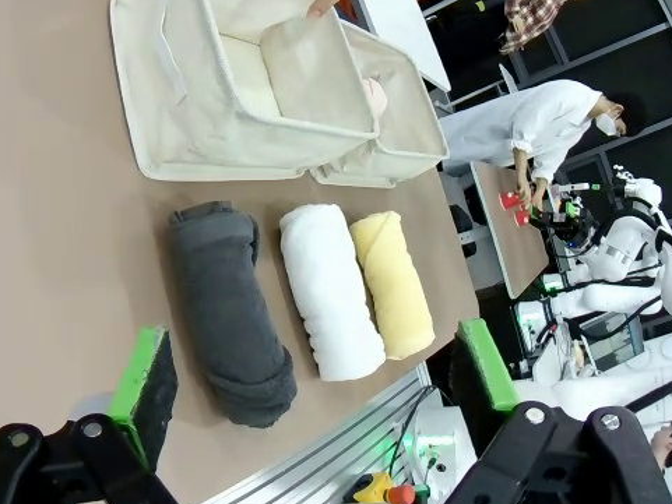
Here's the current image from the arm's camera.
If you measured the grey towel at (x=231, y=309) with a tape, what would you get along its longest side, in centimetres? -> Best guess, 21.0 centimetres.
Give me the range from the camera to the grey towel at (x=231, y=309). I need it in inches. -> The camera is 16.8 inches from the grey towel at (x=231, y=309).
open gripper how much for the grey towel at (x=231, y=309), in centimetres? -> Best guess: 7.8 centimetres.
